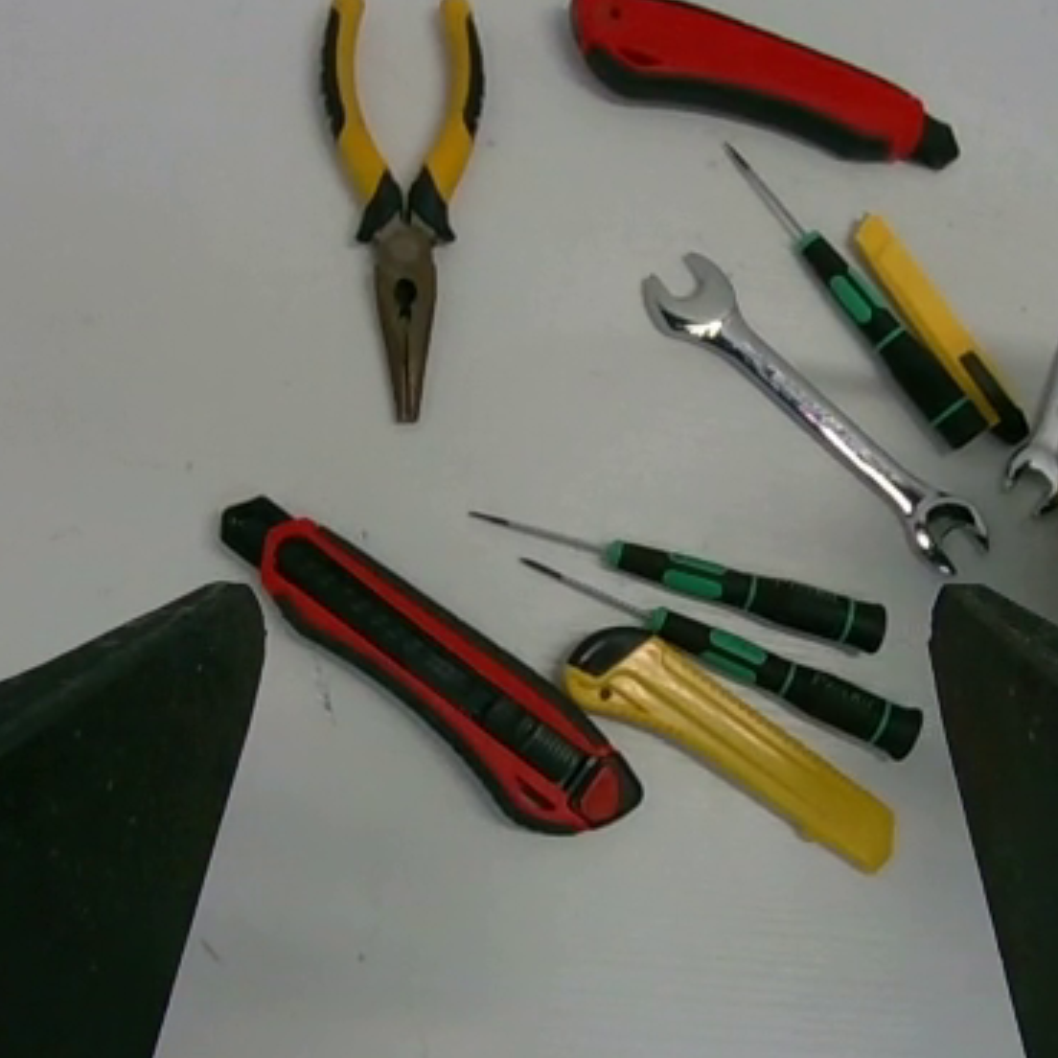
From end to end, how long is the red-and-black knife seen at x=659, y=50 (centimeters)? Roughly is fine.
15 centimeters

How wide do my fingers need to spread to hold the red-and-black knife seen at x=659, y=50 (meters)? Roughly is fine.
0.03 meters

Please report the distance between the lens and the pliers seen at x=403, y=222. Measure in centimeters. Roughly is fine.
39 centimeters

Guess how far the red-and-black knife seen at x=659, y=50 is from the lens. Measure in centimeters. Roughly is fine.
41 centimeters

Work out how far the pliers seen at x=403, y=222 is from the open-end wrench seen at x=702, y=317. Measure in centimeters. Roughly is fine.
11 centimeters

